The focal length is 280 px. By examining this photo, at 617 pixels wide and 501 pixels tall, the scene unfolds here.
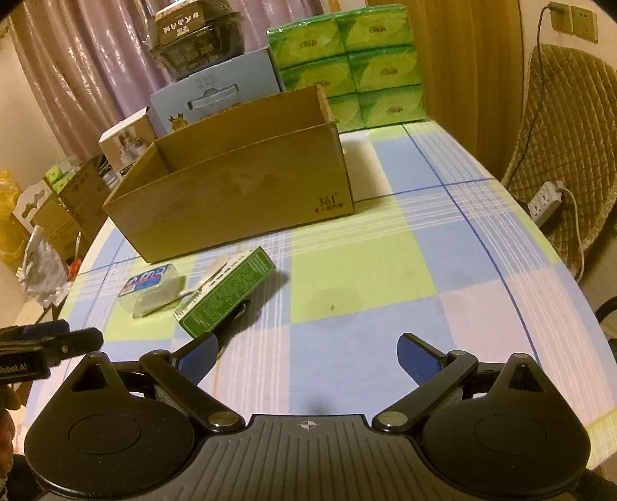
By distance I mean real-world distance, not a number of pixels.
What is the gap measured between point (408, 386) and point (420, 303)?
0.083m

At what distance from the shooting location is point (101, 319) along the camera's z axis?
1.188 ft

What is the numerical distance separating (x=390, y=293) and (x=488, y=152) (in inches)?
33.21

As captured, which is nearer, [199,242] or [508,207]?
[508,207]

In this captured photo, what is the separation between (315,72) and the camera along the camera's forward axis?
447 mm

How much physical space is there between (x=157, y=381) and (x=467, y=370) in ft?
0.303

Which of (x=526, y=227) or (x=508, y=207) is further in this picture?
(x=508, y=207)

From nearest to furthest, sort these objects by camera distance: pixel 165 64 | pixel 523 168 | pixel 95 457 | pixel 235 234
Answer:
pixel 95 457 < pixel 235 234 < pixel 165 64 < pixel 523 168

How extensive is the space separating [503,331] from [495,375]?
17.9cm

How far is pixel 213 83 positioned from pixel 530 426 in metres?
0.627

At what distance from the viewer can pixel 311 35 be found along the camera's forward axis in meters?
0.393

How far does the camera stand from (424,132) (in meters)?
0.475

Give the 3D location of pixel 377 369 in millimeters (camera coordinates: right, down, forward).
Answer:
(58, 86, 226)

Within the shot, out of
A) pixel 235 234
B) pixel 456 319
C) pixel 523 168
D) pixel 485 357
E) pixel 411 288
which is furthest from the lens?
pixel 523 168

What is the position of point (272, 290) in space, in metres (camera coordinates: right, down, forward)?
(-0.039, 0.026, 0.318)

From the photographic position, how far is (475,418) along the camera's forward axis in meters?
0.051

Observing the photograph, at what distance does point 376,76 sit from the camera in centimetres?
44.1

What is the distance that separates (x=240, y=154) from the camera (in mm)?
295

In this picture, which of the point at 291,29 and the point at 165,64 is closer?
the point at 291,29

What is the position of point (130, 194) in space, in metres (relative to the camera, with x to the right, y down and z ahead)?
(-0.230, -0.094, 0.316)

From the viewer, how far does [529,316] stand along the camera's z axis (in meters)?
0.209

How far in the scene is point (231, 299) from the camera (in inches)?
10.93

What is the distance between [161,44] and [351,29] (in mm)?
363
